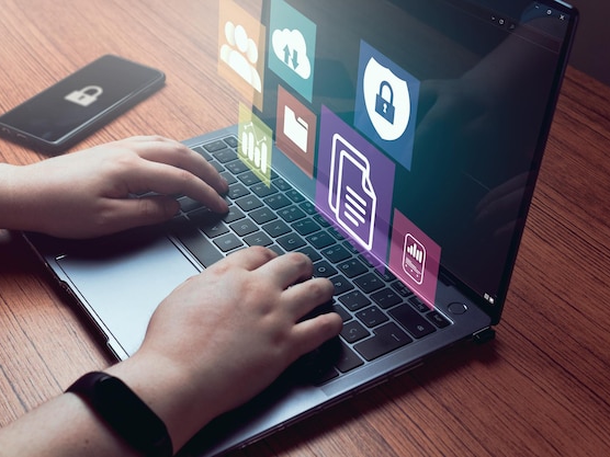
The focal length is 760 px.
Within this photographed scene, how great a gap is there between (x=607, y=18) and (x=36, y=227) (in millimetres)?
931

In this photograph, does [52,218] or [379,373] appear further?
[52,218]

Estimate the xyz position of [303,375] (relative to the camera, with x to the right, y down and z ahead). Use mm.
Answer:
(-1, 118, 612)

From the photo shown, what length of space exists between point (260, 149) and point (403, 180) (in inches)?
8.9

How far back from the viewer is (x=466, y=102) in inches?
24.3

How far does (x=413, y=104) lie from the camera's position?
2.21 ft

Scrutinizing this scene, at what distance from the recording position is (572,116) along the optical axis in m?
0.97

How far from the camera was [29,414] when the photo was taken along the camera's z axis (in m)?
0.56

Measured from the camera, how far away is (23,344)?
651 millimetres

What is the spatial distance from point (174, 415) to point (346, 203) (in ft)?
1.05

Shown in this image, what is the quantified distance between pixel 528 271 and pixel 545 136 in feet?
0.75

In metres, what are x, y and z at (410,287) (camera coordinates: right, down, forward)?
(0.10, 0.05, 0.70)

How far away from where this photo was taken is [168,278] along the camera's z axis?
711 millimetres

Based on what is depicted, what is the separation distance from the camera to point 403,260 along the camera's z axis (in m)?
0.73

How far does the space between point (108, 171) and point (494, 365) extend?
1.36 ft

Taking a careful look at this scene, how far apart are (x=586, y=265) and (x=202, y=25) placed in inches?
26.3

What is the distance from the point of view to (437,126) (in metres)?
0.66

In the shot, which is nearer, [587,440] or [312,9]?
[587,440]

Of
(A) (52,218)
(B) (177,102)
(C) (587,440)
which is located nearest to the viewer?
(C) (587,440)

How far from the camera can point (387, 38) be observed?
68cm

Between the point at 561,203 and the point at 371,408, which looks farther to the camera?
the point at 561,203

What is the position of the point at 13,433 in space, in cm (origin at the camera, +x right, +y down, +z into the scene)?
(-21, 15, 54)

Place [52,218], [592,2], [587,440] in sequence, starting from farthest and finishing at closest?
[592,2] → [52,218] → [587,440]
